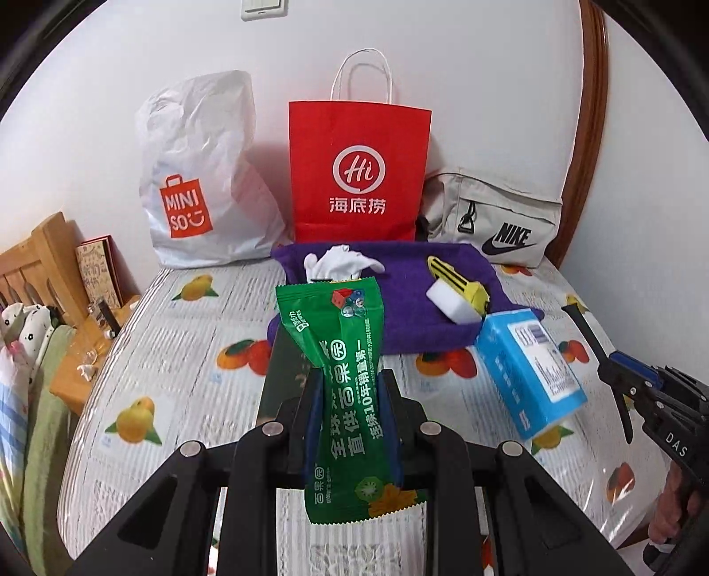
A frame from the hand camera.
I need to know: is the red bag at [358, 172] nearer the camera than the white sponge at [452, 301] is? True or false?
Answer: False.
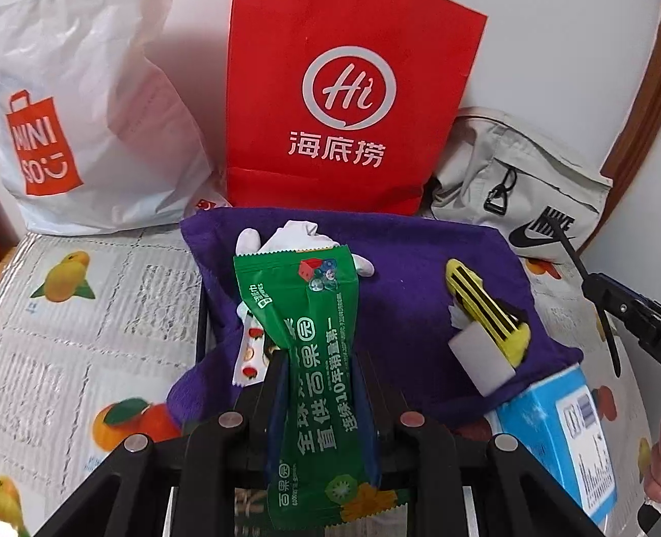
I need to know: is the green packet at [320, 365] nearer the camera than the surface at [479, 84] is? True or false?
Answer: True.
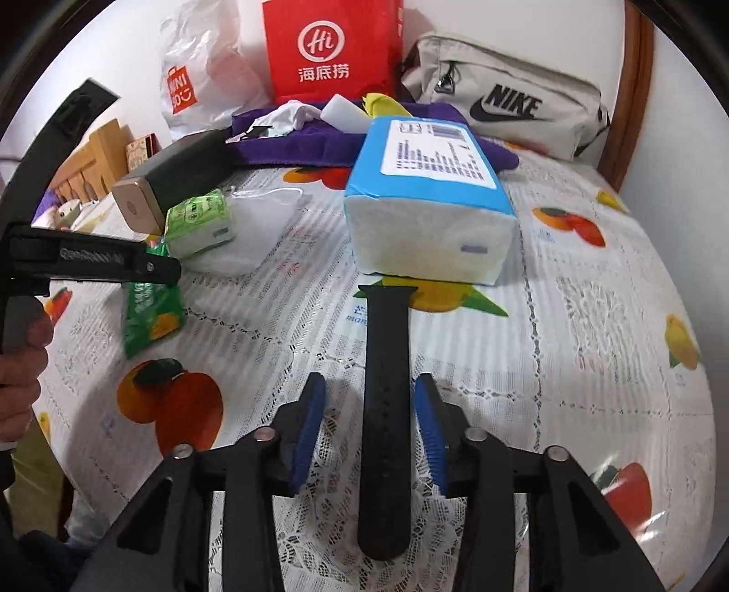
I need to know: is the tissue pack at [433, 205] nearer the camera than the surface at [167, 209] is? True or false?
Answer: True.
